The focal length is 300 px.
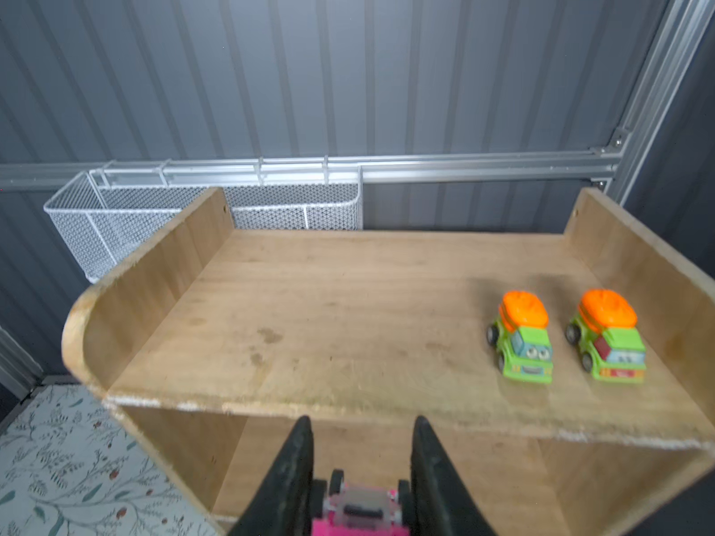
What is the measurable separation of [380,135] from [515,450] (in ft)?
1.382

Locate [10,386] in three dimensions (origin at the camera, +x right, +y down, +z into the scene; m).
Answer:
(-0.797, 0.255, 0.714)

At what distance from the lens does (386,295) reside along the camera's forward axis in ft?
0.855

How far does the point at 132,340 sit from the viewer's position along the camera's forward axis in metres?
0.224

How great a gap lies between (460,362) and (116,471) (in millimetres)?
694

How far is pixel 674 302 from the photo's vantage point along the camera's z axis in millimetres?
192

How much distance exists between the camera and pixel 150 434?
0.804 ft

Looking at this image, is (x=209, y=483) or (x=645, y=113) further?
(x=645, y=113)

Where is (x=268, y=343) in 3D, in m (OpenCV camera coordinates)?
(-0.066, 0.052, 0.228)

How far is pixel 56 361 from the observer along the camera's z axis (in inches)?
29.10

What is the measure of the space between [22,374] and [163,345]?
0.825 metres

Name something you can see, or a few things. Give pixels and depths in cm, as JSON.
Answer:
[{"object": "pink vehicle", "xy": [361, 510], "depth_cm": 8.3}]

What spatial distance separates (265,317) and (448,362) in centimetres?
14.6

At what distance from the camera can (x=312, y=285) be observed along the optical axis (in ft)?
0.902

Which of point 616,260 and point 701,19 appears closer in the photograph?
point 616,260

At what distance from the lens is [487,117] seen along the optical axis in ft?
1.355

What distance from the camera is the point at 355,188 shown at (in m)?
0.444

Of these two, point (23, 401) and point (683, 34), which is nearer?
point (683, 34)
